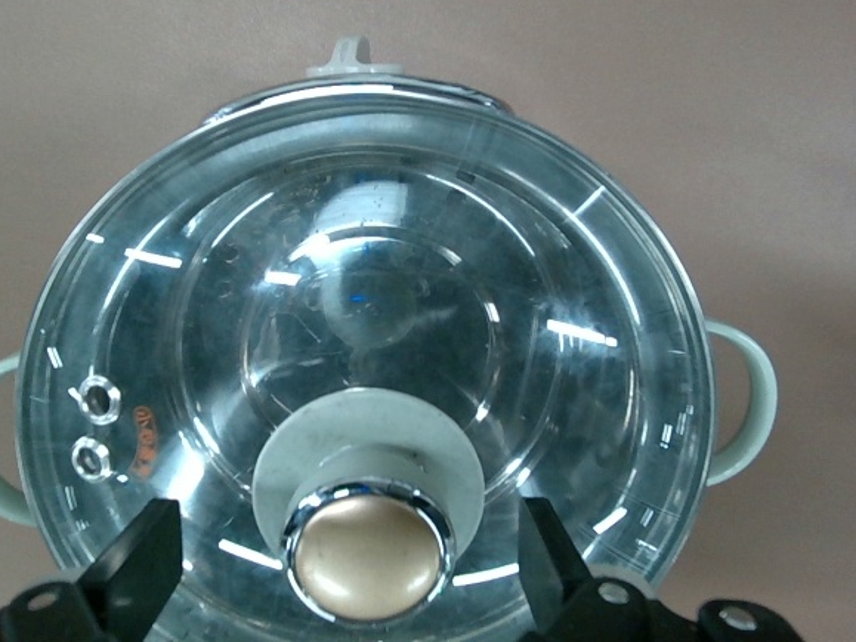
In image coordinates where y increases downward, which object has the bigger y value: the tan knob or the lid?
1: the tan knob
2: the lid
1: the tan knob
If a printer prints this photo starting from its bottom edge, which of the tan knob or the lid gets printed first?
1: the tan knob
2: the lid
1: the tan knob
